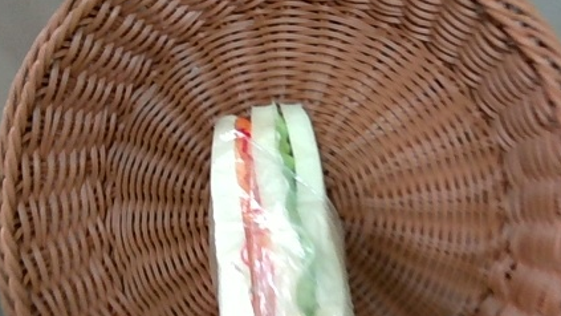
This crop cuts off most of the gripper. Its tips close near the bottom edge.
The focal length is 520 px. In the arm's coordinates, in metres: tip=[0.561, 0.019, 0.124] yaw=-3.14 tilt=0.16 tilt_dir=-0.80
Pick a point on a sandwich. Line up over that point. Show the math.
Sandwich: pixel (281, 278)
Where the gripper would land: (303, 272)
Gap right in the image ≈ -0.008 m
Gap up in the image ≈ -0.002 m
Image right, in the arm's axes = (cos(yaw), sin(yaw)) = (cos(-3.14), sin(-3.14)) = (-1.000, -0.002)
Image up, in the arm's axes = (-sin(yaw), cos(yaw)) = (0.002, -1.000)
Move = gap right × image right + gap up × image up = -0.008 × (-1.000, -0.002) + (-0.002) × (0.002, -1.000) = (0.008, 0.002) m
Target = tip + move = (0.561, 0.019) + (0.008, 0.002) = (0.569, 0.021) m
Length of the move = √(0.008² + 0.002²) = 0.008 m
Already lined up (within 0.02 m)? 0.008 < 0.02, so yes
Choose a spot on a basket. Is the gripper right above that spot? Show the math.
Basket: pixel (455, 77)
Where the gripper would land: (303, 272)
Gap right in the image ≈ 0.068 m
Gap up in the image ≈ 0.078 m
Image right, in the arm's axes = (cos(yaw), sin(yaw)) = (cos(-3.14), sin(-3.14)) = (-1.000, -0.002)
Image up, in the arm's axes = (-sin(yaw), cos(yaw)) = (0.002, -1.000)
Move = gap right × image right + gap up × image up = 0.068 × (-1.000, -0.002) + 0.078 × (0.002, -1.000) = (-0.068, -0.078) m
Target = tip + move = (0.561, 0.019) + (-0.068, -0.078) = (0.493, -0.059) m
Length of the move = √((-0.068)² + (-0.078)²) = 0.103 m
Lined up (within 0.02 m)? 0.103 ≥ 0.02, so no
